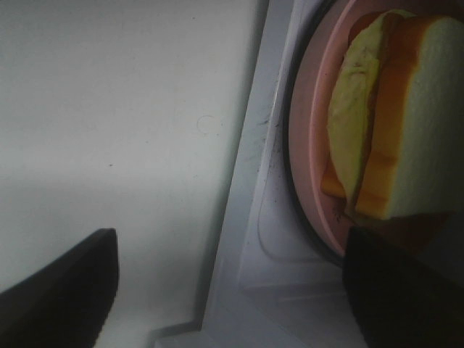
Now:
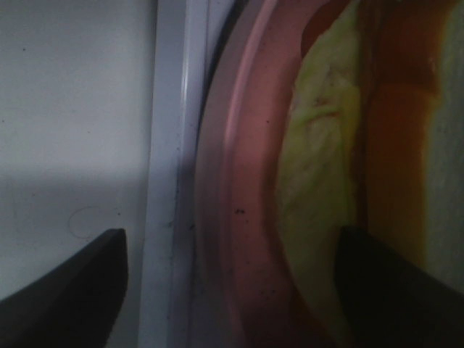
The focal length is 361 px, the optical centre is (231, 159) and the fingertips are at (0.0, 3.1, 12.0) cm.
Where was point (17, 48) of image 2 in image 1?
out of view
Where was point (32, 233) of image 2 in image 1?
[180, 122]
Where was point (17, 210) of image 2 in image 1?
[175, 105]
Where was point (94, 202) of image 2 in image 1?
[211, 113]
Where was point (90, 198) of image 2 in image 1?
[210, 109]
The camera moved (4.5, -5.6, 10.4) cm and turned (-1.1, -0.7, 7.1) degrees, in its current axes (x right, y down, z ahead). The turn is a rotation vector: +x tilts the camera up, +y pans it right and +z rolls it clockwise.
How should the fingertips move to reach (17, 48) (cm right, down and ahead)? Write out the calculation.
Same point in image 1: out of view, so can't triangulate
Depth by eye ≈ 14.1 cm
Right of the camera = (x - centre x) · depth / focal length = (17 - 231) · 14.1 / 361 = -8.4 cm
Down from the camera = (y - centre y) · depth / focal length = (48 - 159) · 14.1 / 361 = -4.3 cm
Offset = (right, down, depth) - fingertips = (-8.4, -4.3, 14.1) - (0.0, 3.1, 12.0) = (-8.4, -7.4, 2.1) cm
Would the fingertips close on that exact spot? no
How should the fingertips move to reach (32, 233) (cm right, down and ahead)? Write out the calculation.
Same point in image 1: (180, 122)
Lens distortion: small
Without the rotation = (180, 122) rotated by (1.1, 0.7, -7.1) degrees = (180, 121)
Disparity in x = 180 - 32 = 148 px
Pixels from centre = 180 - 231 = -51 px
Depth = (focal length · move right - pixels from centre · move ahead) / disparity = (361 · 4.5 - (-51) · 10.4) / 148 = (1624.5 - (-530.4)) / 148 = 2154.9 / 148 = 14.6 cm
Right of the camera = (x - centre x) · depth / focal length = (32 - 231) · 14.6 / 361 = -8.0 cm
Down from the camera = (y - centre y) · depth / focal length = (233 - 159) · 14.6 / 361 = 3.0 cm
Offset = (right, down, depth) - fingertips = (-8.0, 3.0, 14.6) - (0.0, 3.1, 12.0) = (-8.0, -0.1, 2.6) cm
Would the fingertips close on that exact spot? no
